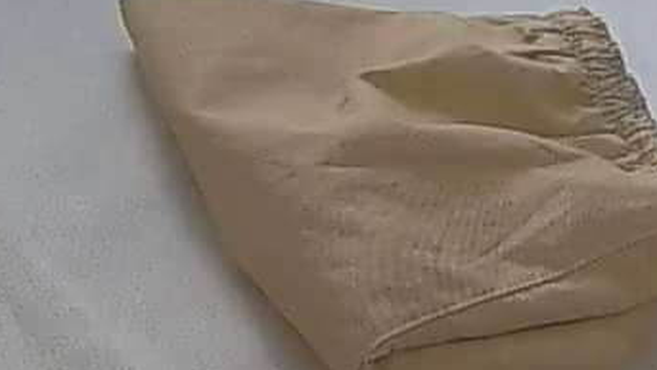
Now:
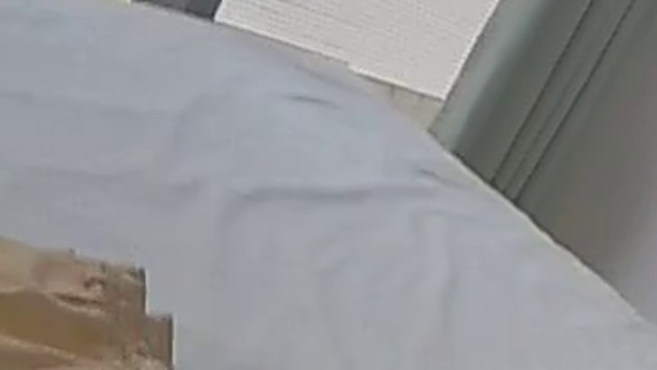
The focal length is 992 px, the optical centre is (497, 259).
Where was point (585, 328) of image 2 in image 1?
out of view
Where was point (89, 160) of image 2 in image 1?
out of view
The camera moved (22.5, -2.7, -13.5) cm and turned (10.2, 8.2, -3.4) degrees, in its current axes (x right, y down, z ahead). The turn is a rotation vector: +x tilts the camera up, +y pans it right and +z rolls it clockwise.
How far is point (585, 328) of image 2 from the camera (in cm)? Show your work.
Match in image 1: out of view, so can't triangulate
Estimated depth ≈ 128.8 cm
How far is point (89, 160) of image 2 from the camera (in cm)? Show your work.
Match in image 1: out of view, so can't triangulate
Estimated depth ≈ 93.3 cm
